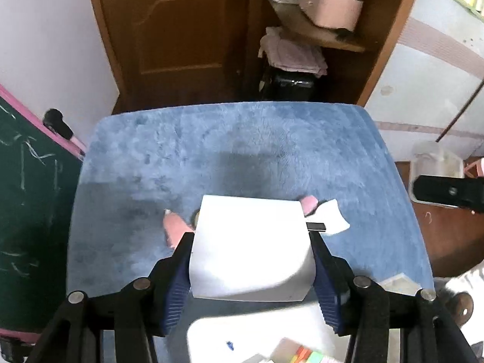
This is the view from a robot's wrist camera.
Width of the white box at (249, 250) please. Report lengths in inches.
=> approx. 2.1 in
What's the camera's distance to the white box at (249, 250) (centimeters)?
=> approx. 10.1 cm
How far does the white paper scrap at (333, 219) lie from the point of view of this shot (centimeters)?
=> approx. 34.7 cm
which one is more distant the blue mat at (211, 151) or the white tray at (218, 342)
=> the blue mat
